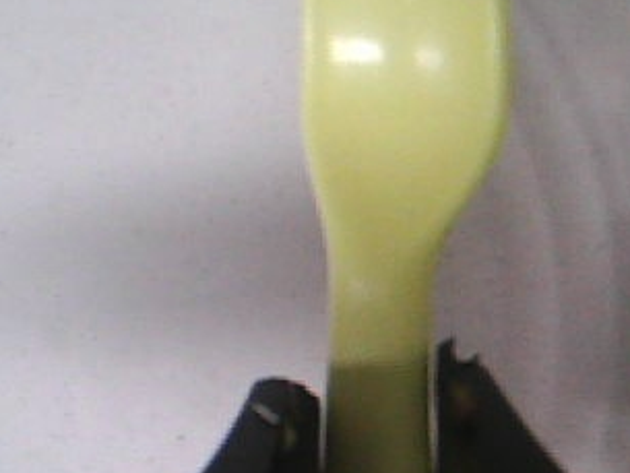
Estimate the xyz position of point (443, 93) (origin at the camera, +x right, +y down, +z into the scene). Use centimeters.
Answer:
(1.4, -1.6, 11.2)

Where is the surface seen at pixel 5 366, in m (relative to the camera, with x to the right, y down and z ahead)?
(-0.052, 0.022, 0.174)

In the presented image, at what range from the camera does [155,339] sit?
171 millimetres

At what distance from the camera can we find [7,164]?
16.9cm

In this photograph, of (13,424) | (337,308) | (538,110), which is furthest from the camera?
(13,424)

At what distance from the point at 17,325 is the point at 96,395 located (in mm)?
17

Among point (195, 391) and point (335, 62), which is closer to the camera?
point (335, 62)

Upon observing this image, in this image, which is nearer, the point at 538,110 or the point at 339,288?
the point at 339,288

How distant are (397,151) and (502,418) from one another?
0.031m

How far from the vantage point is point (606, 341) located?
15.9 cm

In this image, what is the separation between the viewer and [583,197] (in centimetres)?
15.7

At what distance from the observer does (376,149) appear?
0.368ft

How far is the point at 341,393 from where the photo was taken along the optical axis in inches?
4.33

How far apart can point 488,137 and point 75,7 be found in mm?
82

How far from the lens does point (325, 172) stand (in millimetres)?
113

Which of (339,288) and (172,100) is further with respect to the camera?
(172,100)

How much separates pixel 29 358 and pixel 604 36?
107mm

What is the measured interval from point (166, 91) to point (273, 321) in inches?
1.62

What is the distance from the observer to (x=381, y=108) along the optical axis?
11.2cm

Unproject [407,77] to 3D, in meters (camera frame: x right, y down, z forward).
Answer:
(0.010, -0.018, 0.112)

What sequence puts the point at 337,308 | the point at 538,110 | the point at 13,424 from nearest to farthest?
1. the point at 337,308
2. the point at 538,110
3. the point at 13,424

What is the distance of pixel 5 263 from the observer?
0.172 m
